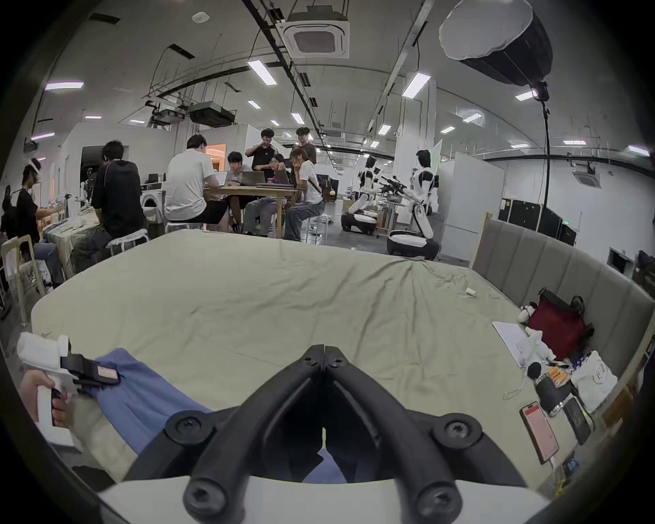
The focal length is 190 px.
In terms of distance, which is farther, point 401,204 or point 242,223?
point 401,204

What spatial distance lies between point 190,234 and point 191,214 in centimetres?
54.5

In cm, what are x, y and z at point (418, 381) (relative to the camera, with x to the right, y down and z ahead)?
(17.8, 23.5, 30.9)

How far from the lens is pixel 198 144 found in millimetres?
1308

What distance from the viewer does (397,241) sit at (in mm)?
2442

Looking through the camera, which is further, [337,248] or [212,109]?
[212,109]

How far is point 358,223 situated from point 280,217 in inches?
82.00

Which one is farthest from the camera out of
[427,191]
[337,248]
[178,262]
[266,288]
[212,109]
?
[212,109]

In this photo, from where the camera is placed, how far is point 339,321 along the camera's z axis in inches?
18.65

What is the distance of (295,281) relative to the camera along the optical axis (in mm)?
649

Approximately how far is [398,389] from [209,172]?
1918 millimetres

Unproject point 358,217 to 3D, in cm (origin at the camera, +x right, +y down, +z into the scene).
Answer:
(59.9, -86.1, 364.2)

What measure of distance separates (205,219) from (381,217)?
3814mm

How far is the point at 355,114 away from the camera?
6.614 metres

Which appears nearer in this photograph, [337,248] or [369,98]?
[337,248]

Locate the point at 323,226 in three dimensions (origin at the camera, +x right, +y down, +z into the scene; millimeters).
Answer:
(-88, -722, 3859)

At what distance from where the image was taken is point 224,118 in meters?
4.967

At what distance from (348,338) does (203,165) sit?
177.9 cm

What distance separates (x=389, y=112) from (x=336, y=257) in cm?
722.7

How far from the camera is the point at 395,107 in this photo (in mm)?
5127

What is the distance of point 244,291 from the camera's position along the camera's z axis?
546mm

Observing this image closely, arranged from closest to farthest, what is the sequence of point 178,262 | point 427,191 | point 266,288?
1. point 266,288
2. point 178,262
3. point 427,191

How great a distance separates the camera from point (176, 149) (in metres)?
4.942
